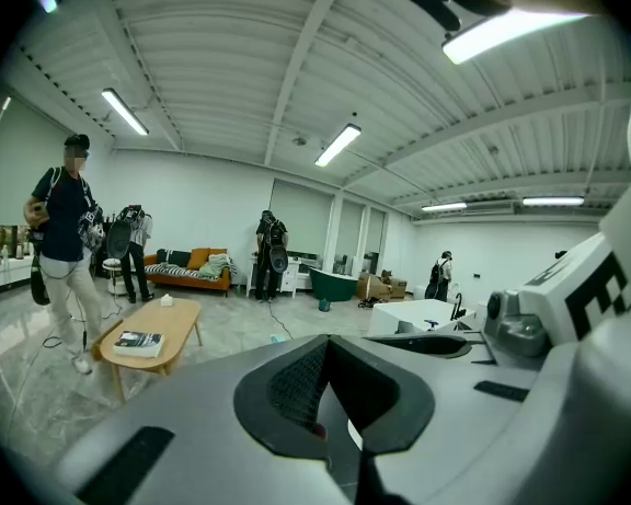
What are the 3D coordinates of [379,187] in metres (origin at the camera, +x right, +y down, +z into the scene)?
(1.568, -1.611, 3.775)

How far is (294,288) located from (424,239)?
14.171 feet

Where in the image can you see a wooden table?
(151, 330)

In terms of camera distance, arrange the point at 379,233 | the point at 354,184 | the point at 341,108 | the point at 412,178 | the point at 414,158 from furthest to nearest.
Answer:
the point at 379,233 > the point at 354,184 > the point at 412,178 > the point at 414,158 > the point at 341,108

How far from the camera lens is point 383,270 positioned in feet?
14.826

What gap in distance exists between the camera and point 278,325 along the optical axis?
2057 millimetres

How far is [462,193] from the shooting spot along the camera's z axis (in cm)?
254.4

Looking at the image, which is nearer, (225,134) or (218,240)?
(225,134)

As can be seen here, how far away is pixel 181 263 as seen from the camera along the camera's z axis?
2821 mm

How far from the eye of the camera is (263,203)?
3424mm

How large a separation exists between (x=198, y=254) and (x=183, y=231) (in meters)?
0.626

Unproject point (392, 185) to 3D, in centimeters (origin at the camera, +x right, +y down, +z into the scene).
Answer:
(178.5, -157.5, 348.9)

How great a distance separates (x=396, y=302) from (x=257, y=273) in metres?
2.191

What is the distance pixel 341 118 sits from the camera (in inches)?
71.86

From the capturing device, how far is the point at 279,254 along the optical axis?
2638 millimetres

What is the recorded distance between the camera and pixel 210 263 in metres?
2.744

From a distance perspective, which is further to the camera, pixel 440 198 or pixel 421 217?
pixel 421 217

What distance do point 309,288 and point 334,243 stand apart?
127.7 cm
